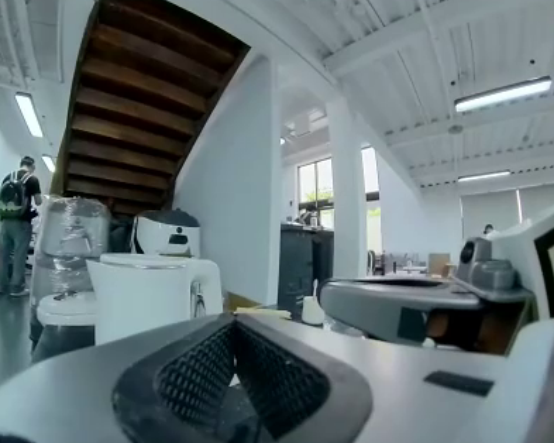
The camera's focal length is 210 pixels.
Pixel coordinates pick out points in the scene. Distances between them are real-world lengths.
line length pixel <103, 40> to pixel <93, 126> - 0.81 m.
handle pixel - <203, 289>
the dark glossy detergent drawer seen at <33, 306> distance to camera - No dark glossy detergent drawer in this image.
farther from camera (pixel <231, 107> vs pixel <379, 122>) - Pixel <379, 122>.
